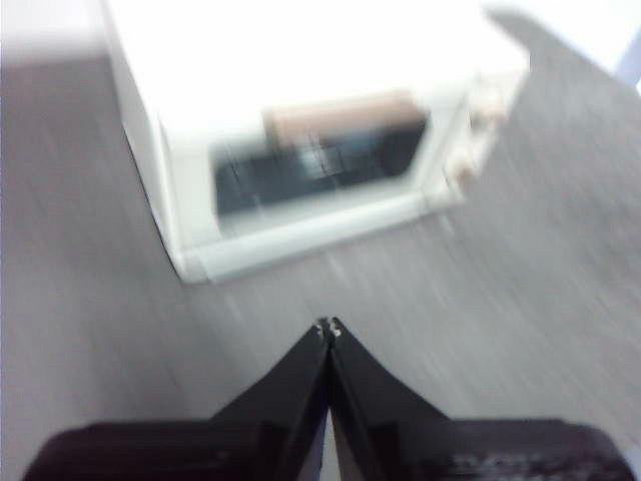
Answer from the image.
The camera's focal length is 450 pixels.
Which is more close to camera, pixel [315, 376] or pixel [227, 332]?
pixel [315, 376]

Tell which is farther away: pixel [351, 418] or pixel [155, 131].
pixel [155, 131]

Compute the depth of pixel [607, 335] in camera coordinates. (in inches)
20.0

